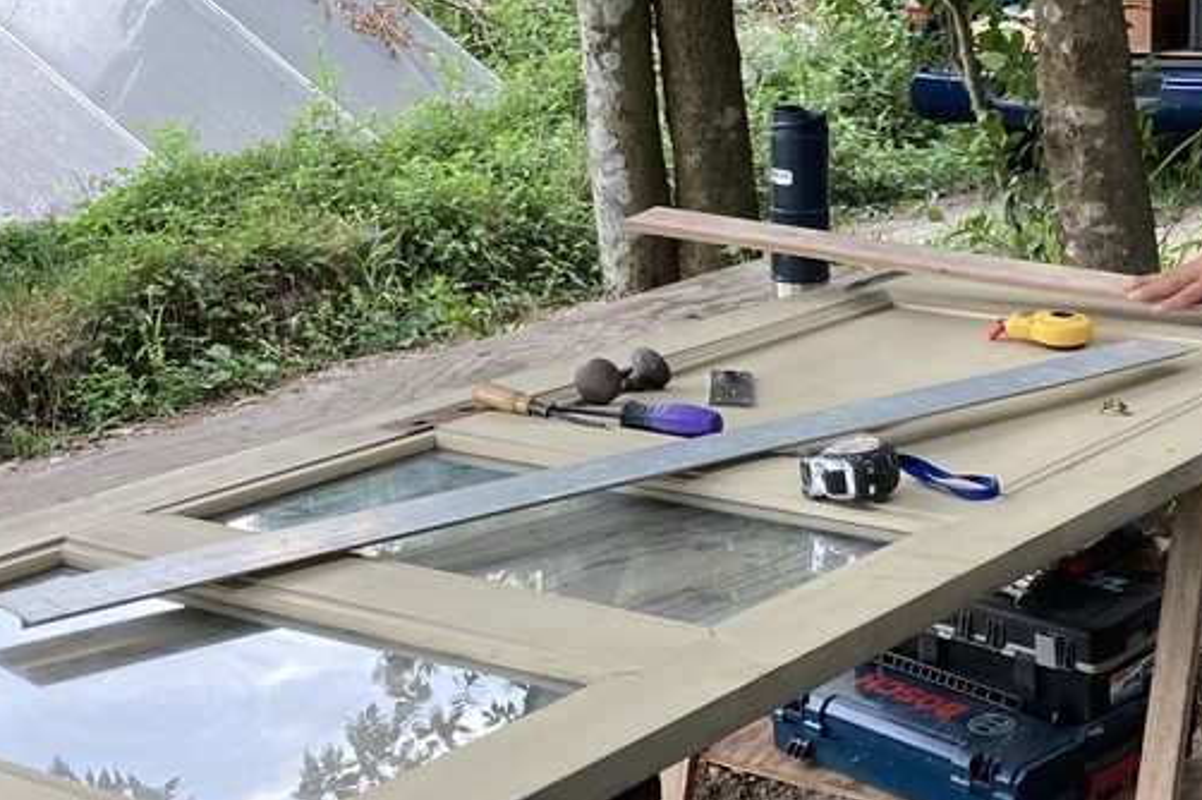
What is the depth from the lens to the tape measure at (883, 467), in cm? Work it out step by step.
Edges: (801, 485), (997, 478)
Physical size parallel to the image plane ≈ 20.1 cm
Size in the image = sqrt((997 - 801)^2 + (485 - 478)^2) = 196 px
Focal length ≈ 2320 px
Distance from the camera = focal length * physical size / size in the image = 2320 * 20.1 / 196 = 237.9 cm
